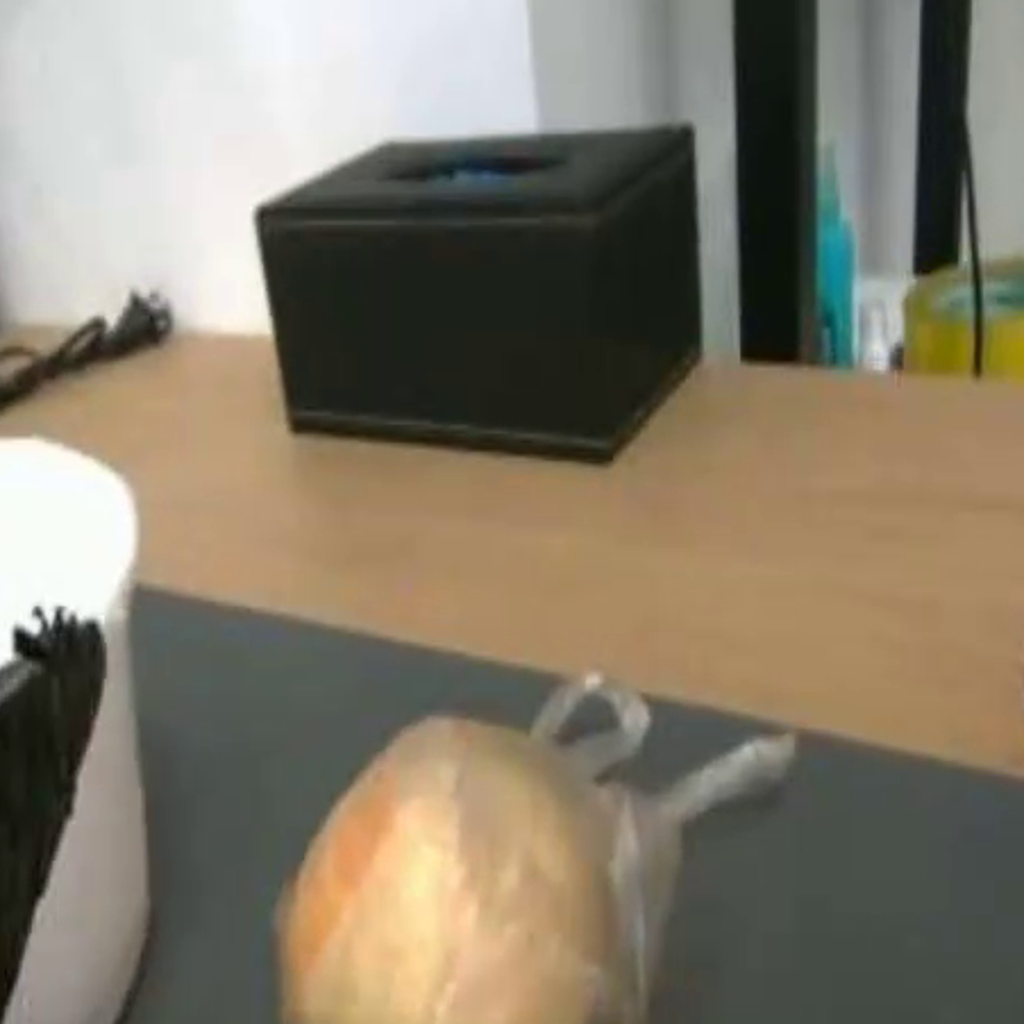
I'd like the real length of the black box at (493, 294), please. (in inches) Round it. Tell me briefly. Around 9 inches, longest side.
